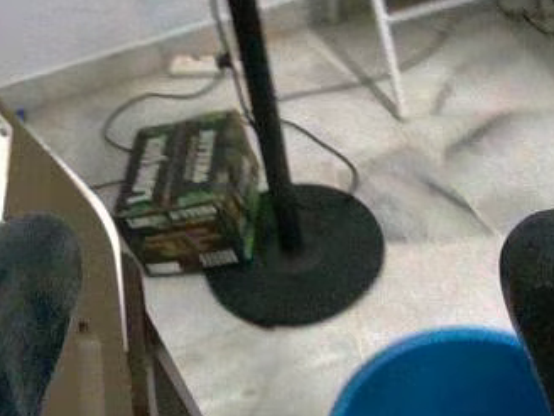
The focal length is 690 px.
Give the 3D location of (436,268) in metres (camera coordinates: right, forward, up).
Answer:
(0.234, 1.030, -0.090)

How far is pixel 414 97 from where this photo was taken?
51.20 inches

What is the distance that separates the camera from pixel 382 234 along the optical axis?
1081 millimetres

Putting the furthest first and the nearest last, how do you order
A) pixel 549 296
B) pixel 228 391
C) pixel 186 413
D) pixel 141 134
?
1. pixel 141 134
2. pixel 228 391
3. pixel 186 413
4. pixel 549 296

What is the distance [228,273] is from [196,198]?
139 mm

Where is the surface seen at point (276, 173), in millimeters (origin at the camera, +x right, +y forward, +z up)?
(-3, 962, 47)

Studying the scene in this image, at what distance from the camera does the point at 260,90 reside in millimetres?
876

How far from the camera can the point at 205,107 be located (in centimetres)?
135.8

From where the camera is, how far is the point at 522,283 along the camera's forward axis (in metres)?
0.10

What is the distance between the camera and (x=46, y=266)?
0.09 meters

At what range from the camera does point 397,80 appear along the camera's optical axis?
4.067ft

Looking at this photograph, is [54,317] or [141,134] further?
[141,134]

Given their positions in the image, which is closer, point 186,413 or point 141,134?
point 186,413

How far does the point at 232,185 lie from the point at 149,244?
0.505ft

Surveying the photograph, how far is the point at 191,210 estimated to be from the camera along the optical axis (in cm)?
98.4

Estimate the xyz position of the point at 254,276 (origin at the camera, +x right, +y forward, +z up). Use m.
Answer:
(-0.036, 1.046, -0.105)

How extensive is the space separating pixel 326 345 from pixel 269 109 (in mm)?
339

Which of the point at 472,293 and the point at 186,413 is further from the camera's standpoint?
the point at 472,293

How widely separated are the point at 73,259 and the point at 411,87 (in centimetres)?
127.5

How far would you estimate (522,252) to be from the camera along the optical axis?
0.10 metres

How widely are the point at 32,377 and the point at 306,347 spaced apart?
0.91 metres

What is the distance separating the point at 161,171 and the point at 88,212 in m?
0.61

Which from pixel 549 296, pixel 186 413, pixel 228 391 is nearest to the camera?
pixel 549 296
